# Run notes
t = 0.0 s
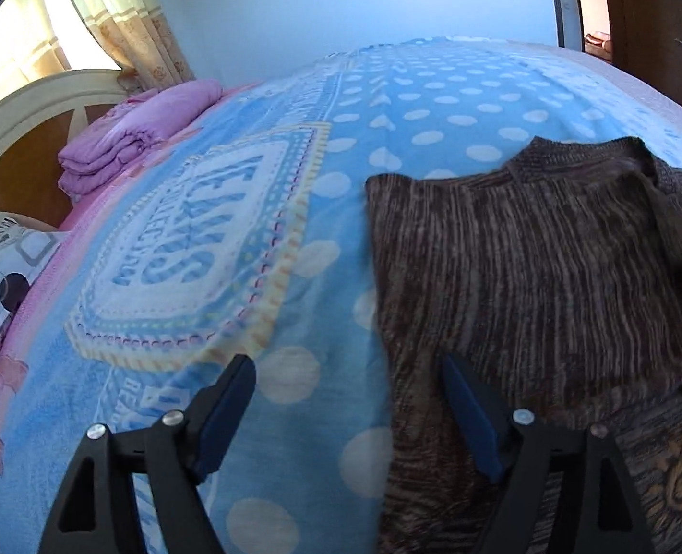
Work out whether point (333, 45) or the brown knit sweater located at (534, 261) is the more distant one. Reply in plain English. Point (333, 45) is farther.
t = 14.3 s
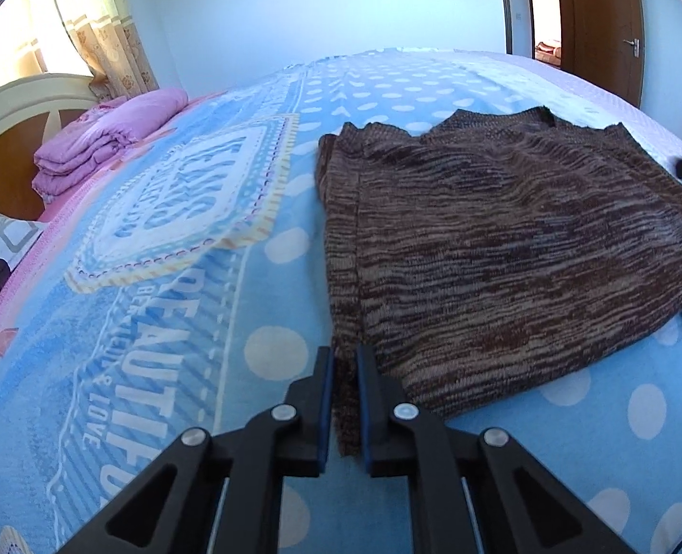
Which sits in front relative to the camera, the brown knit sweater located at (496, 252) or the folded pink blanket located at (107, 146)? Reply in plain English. Pretty sure it's the brown knit sweater.
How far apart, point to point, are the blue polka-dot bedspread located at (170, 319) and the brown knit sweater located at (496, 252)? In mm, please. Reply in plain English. About 189 mm, straight-line.
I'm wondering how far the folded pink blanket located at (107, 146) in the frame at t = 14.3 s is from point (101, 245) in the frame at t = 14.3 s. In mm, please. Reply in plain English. Roughly 590 mm.
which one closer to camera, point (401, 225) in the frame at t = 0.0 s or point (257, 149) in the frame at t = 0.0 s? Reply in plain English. Pretty sure it's point (401, 225) in the frame at t = 0.0 s.
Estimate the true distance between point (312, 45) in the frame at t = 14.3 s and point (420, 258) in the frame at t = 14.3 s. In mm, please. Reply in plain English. They're about 2109 mm apart.
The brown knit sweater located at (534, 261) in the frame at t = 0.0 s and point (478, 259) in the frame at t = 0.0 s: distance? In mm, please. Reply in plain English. Roughly 31 mm.
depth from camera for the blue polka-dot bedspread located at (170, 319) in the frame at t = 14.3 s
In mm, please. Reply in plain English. Approximately 153 mm.
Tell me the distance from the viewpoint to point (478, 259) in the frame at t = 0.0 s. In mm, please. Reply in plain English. Its depth is about 133 mm.
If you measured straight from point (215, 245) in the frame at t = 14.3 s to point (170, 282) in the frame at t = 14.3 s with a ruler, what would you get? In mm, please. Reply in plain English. That's roughly 42 mm.
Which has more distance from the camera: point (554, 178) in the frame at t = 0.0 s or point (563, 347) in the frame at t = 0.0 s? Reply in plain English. Point (554, 178) in the frame at t = 0.0 s, I'd say.
